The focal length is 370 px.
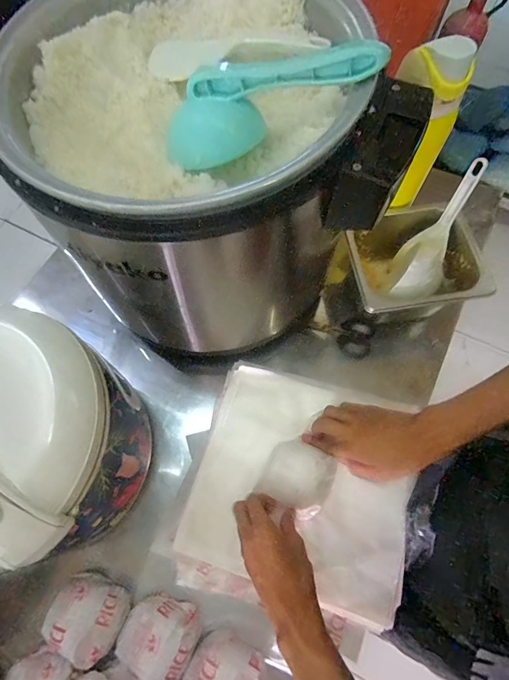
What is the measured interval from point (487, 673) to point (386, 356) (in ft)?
1.197

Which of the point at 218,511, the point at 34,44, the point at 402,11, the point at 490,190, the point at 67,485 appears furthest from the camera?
the point at 490,190

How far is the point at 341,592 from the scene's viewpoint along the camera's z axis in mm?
448

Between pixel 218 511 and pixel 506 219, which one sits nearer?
pixel 218 511

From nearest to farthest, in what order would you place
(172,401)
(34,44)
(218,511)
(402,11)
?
(34,44) → (218,511) → (172,401) → (402,11)

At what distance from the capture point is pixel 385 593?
444mm

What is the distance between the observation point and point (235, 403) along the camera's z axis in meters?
0.529

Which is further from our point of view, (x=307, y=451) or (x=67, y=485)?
(x=307, y=451)

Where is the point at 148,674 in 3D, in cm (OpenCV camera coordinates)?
(-11.3, 35.5, 38.5)

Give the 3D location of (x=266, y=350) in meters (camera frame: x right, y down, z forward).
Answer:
(0.017, 0.017, 0.578)

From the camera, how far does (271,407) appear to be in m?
0.537

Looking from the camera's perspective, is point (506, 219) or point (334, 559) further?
point (506, 219)

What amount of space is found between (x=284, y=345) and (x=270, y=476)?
0.203m

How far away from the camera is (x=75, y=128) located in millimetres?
390

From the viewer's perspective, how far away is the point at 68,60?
1.238 ft

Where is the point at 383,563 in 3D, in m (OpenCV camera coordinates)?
(0.156, 0.272, 0.458)

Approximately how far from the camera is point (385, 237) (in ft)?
1.955

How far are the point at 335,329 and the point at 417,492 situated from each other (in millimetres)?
248

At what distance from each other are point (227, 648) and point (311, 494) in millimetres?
188

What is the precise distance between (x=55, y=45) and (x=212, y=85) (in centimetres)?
17.6

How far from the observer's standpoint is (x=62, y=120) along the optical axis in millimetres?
385

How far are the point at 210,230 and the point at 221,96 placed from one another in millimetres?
139

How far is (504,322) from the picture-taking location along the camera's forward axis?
1641 millimetres
